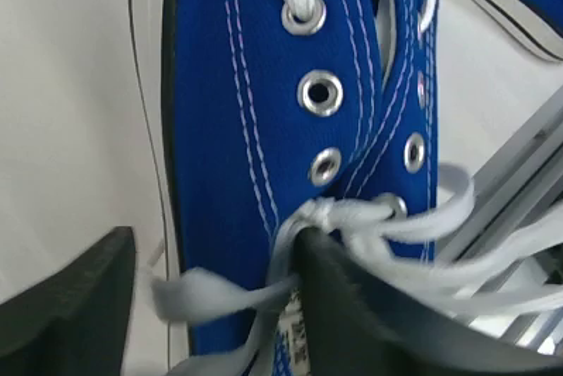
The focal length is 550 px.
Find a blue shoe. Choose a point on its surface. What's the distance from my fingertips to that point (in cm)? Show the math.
Where the fingertips would meet: at (213, 240), depth ≈ 14.9 cm
Blue shoe: at (285, 103), depth ≈ 12.7 cm
Forward = object depth - fingertip depth = 12.7 - 14.9 = -2.2 cm
Right of the fingertips ≈ 1.6 cm
Down from the fingertips ≈ -3.4 cm
Straight-line distance = sqrt(forward^2 + right^2 + down^2) = sqrt((-2.2)^2 + 1.6^2 + (-3.4)^2) = 4.4 cm
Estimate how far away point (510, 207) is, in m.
0.35
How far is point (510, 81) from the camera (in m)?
0.37
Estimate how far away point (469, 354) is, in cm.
6.5
